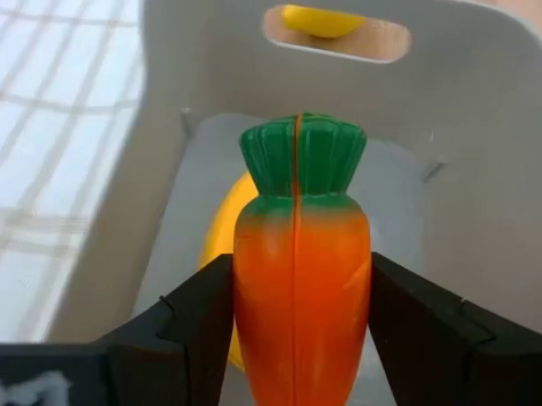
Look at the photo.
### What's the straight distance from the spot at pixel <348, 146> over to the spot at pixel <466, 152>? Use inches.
3.3 inches

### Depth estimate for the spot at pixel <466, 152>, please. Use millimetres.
159 millimetres

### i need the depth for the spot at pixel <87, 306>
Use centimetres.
13.1 centimetres

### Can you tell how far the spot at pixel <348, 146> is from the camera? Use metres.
0.102 metres

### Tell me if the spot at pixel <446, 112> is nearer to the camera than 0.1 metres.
no

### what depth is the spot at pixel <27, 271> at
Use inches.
5.5 inches

